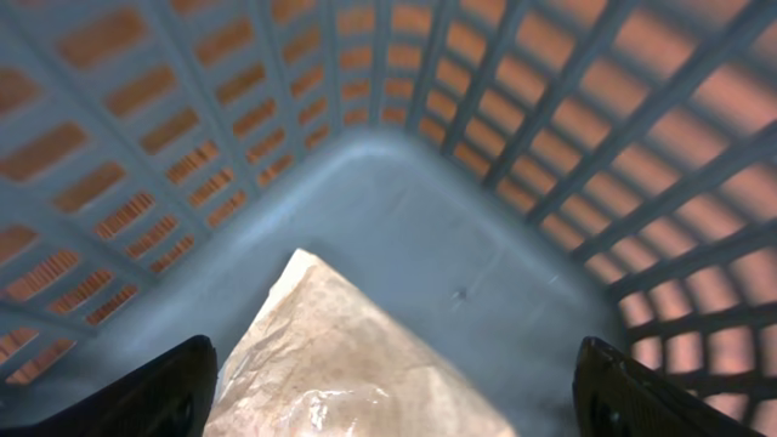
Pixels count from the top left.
Distance the end effector must still advance to draw even with the crinkled tan packet seen at [352, 352]?
Answer:
Roughly 9.2 centimetres.
How far do the fingertips need to slide left or right to match up with the crinkled tan packet seen at [352, 352]?
Answer:
Left by 2.0 centimetres.
